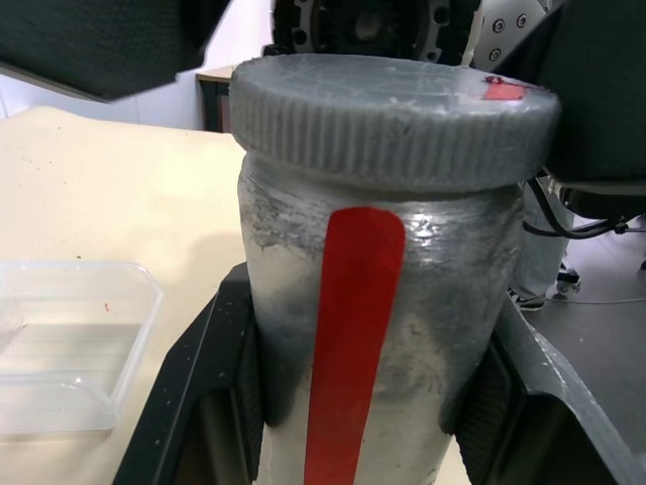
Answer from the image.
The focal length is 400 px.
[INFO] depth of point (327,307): 58 millimeters
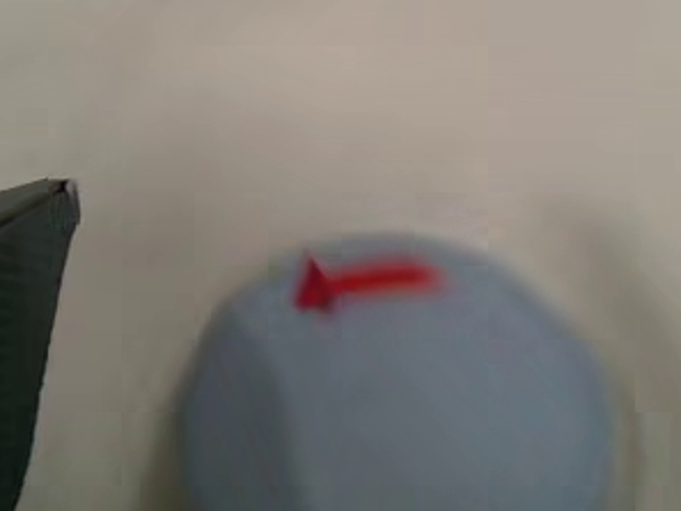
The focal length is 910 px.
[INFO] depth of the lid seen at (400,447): 102 millimeters
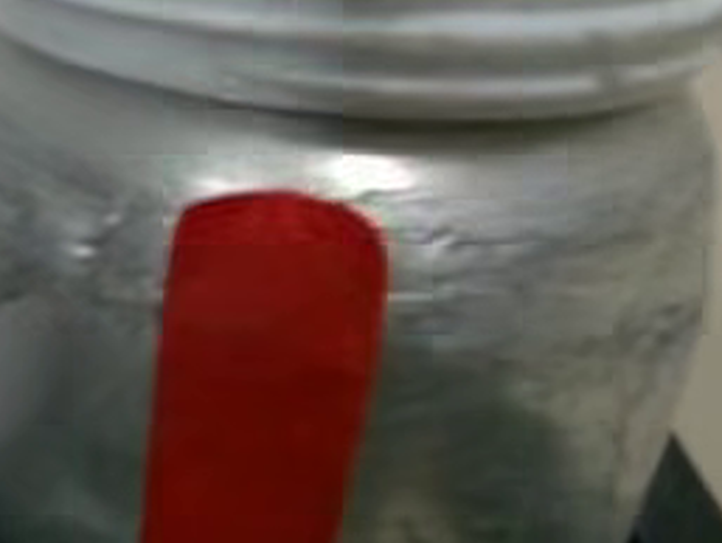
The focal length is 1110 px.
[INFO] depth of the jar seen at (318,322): 54 millimeters
